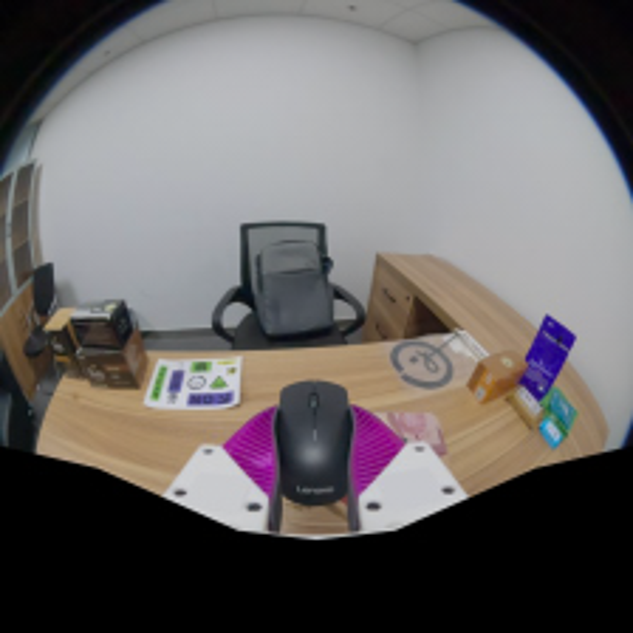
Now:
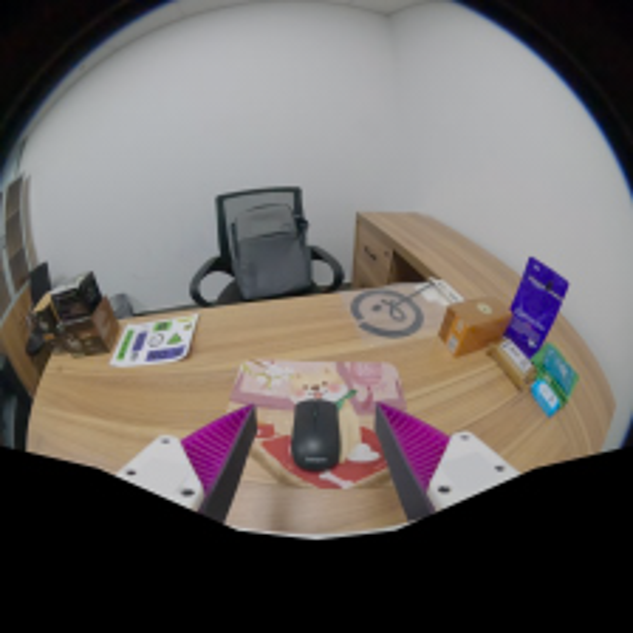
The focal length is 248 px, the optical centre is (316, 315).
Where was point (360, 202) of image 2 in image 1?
[376, 240]
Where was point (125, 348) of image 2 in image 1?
[160, 387]
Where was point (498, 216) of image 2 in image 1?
[512, 263]
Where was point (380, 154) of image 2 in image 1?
[399, 193]
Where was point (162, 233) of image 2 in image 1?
[177, 253]
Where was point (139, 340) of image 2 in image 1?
[176, 379]
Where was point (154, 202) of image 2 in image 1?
[171, 220]
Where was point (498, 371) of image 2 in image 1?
[514, 414]
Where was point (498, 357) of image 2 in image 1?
[515, 402]
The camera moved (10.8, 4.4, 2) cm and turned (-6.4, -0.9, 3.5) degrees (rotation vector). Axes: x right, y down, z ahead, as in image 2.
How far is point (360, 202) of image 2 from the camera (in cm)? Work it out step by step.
Match in image 1: (376, 240)
Lens distortion: too large to triangulate
Depth by eye ≈ 151.3 cm
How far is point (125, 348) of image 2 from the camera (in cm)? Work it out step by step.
Match in image 1: (160, 387)
Lens distortion: too large to triangulate
Depth by eye ≈ 40.1 cm
